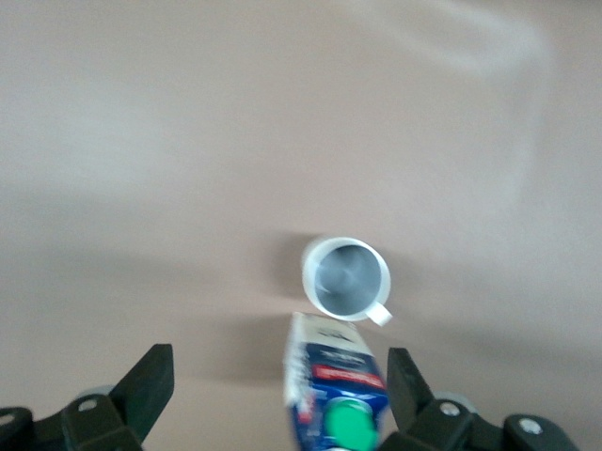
**What offset, measured in the gripper's frame, separates the fingertips from the carton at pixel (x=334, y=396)? Use inches. No need to be exact.**
Looks like 1 in to the right, 3 in down and 4 in forward.

**Tool tip moves 17 in along its heading. Still short of the mug afterwards? (Y/N)**
N

**The gripper must shift which way to line up with the mug, left or right?**
I'd say right.

